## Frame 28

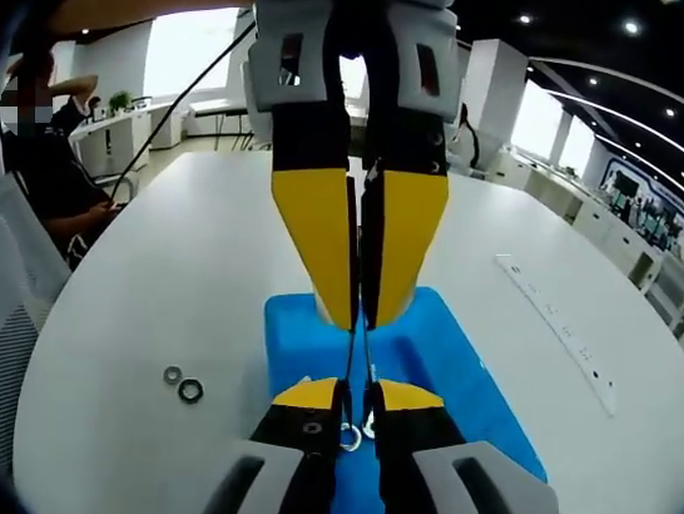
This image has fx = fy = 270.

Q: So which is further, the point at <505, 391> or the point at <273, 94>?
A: point at <505, 391>
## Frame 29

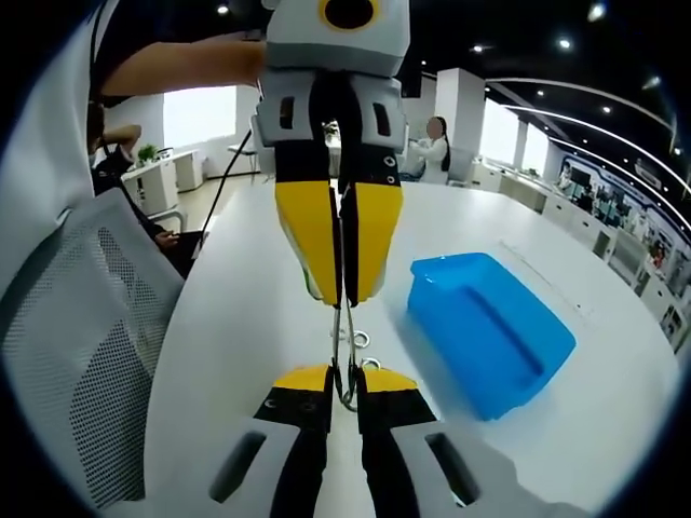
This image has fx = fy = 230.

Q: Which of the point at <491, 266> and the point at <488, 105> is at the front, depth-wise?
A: point at <491, 266>
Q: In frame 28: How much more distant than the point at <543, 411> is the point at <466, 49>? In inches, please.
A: 119.0
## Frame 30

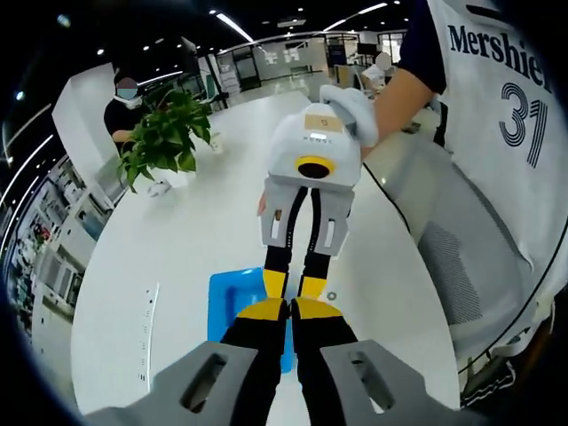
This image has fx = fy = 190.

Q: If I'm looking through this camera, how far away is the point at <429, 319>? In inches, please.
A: 8.0
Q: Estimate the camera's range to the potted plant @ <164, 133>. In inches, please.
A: 16.7
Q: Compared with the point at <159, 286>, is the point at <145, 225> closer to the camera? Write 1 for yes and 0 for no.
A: 0
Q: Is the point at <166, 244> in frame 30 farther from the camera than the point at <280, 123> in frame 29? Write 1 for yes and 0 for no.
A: 1
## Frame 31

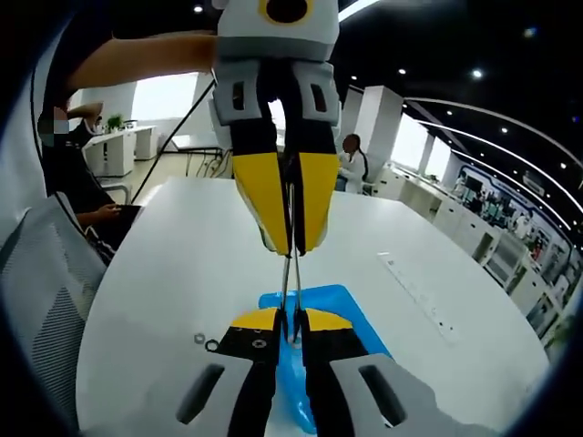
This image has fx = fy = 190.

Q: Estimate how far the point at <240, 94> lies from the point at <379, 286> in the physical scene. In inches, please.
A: 15.2
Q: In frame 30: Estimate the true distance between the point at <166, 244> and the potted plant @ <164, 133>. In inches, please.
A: 12.7
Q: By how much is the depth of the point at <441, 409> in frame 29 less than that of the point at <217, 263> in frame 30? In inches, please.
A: 9.0
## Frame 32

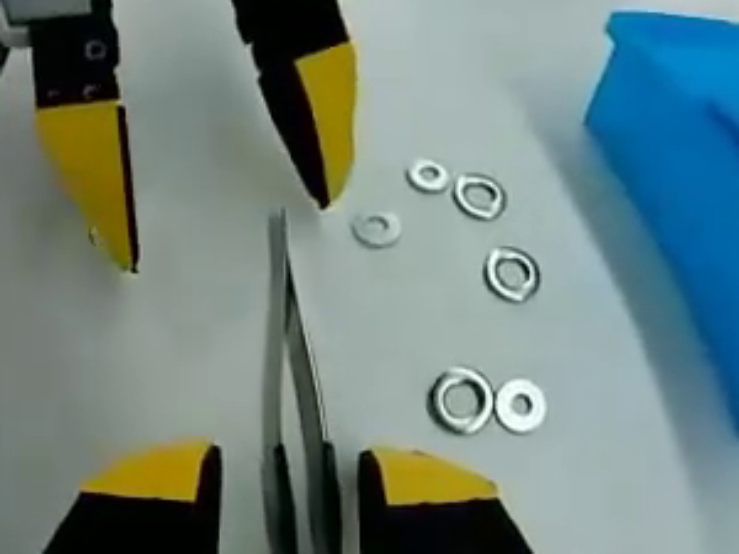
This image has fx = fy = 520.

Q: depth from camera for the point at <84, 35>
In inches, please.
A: 4.0
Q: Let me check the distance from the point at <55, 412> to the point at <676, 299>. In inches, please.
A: 8.2
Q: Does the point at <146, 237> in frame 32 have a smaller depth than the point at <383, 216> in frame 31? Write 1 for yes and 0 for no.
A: 1
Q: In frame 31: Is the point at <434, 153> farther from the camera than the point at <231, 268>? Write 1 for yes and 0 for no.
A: 1
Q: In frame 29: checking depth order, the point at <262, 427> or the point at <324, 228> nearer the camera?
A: point at <262, 427>
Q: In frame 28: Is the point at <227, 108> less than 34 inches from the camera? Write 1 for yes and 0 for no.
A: 1
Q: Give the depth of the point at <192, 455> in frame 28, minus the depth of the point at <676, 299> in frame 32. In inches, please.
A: -2.5
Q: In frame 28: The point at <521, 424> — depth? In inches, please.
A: 5.7
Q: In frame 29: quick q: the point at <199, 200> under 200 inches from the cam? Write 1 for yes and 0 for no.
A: 1
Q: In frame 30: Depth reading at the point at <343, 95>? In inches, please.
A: 4.6
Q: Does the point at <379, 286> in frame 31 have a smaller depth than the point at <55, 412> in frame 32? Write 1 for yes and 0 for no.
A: 0
